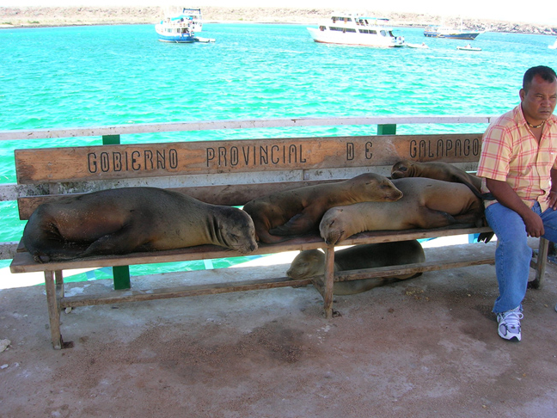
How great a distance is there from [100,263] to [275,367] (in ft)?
4.05

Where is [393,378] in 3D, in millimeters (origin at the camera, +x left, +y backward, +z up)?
(-673, -3072, -991)

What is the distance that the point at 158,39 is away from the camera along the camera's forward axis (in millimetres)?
63844

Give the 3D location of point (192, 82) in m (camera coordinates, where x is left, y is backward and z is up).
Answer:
(4.96, -30.37, 7.31)

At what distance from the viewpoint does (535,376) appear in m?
3.10

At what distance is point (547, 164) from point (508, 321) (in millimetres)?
1154

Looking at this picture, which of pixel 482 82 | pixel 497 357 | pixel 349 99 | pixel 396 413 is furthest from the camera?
pixel 482 82

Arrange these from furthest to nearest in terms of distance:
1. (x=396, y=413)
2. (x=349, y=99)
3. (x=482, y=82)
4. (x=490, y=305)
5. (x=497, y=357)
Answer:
1. (x=482, y=82)
2. (x=349, y=99)
3. (x=490, y=305)
4. (x=497, y=357)
5. (x=396, y=413)

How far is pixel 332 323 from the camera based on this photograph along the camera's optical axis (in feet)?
12.0

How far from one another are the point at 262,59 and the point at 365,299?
129ft

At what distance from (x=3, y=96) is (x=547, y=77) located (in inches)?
1099

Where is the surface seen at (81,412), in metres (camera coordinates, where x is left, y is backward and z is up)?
(1.03, -2.74, -1.06)

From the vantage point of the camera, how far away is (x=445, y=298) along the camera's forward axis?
4.06 m

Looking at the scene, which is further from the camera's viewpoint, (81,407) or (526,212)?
(526,212)

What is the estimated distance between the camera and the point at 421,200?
4.07m

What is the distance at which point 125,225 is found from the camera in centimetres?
354

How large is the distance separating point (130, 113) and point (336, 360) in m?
21.8

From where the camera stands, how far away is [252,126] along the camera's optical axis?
14.2 ft

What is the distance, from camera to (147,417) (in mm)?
2703

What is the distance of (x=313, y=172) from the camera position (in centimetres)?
447

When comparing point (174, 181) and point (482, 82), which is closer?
point (174, 181)

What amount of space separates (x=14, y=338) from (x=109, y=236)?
917mm

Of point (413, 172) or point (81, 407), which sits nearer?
point (81, 407)
